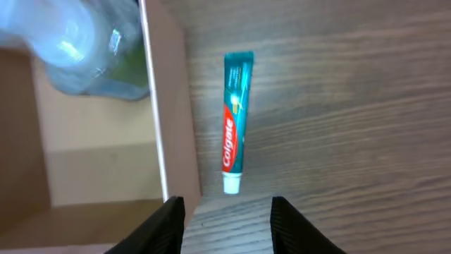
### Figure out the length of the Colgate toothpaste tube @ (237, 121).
It measures roughly 15 cm.

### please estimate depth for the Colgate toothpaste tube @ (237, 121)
Maybe 24 cm.

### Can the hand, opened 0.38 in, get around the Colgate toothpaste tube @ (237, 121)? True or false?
false

